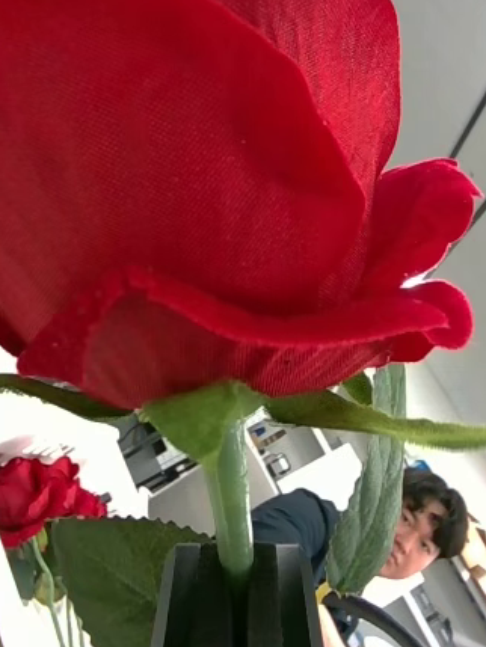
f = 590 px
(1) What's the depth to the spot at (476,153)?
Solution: Roughly 10.6 ft.
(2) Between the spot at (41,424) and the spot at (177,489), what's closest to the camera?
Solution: The spot at (41,424).
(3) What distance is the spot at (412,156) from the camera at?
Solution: Roughly 12.9 ft.
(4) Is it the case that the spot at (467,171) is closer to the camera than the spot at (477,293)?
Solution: Yes.
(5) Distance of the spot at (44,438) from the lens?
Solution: Roughly 2.2 ft.
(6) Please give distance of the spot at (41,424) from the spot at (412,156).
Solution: Roughly 12.5 ft.
